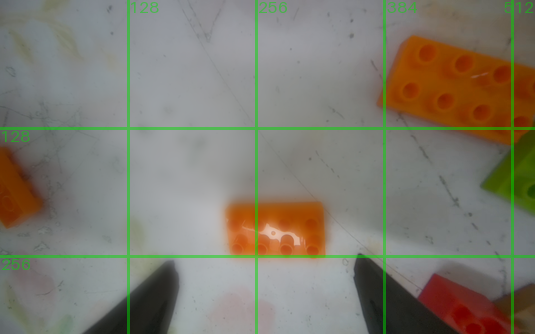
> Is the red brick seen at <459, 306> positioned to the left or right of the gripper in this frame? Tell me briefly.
For the red brick seen at <459, 306>, it's right.
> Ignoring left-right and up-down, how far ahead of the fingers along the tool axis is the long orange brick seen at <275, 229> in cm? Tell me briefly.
Roughly 2.7 cm.
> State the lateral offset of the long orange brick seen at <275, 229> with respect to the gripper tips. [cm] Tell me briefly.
0.6 cm to the right, more or less.
